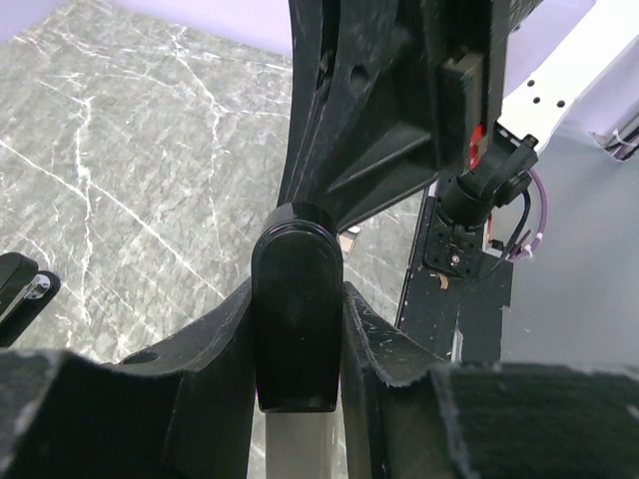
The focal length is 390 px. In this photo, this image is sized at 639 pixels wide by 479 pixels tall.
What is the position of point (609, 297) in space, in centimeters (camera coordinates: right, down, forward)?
(36.8, 7.1, 48.8)

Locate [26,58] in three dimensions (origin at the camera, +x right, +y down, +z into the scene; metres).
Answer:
(-0.457, -0.288, 0.606)

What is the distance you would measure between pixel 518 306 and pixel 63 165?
0.597m

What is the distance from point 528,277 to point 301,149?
1.458 ft

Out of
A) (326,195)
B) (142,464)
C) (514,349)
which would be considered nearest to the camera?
(142,464)

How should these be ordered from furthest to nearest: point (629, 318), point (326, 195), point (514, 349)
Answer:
point (629, 318) → point (514, 349) → point (326, 195)

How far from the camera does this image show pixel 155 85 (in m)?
0.608

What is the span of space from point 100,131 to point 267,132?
9.12 inches

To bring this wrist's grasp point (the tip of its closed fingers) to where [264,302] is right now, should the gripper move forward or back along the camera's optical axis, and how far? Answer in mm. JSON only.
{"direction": "back", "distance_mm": 34}

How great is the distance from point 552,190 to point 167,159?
561 millimetres

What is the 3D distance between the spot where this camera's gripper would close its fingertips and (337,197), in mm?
38

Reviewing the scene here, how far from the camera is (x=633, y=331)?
0.465m

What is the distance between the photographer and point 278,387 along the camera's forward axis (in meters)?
0.123

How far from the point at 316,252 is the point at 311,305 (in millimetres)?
16

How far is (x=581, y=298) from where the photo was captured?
48.1cm

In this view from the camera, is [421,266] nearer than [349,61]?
No

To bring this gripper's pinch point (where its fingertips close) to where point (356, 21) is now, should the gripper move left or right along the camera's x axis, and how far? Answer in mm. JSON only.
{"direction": "right", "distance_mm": 18}

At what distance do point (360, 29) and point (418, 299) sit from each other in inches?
14.79

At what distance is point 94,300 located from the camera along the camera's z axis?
408mm

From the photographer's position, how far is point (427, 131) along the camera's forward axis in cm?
15.0

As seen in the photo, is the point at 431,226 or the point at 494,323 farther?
the point at 431,226

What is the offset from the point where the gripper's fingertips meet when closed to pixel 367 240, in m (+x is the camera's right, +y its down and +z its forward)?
(0.068, -0.019, 0.343)

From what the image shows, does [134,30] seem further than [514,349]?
Yes

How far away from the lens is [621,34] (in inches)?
13.67

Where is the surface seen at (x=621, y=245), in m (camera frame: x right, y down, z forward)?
(0.423, 0.006, 0.538)

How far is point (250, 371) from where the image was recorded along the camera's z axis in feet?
0.298

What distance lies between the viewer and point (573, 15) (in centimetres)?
55.3
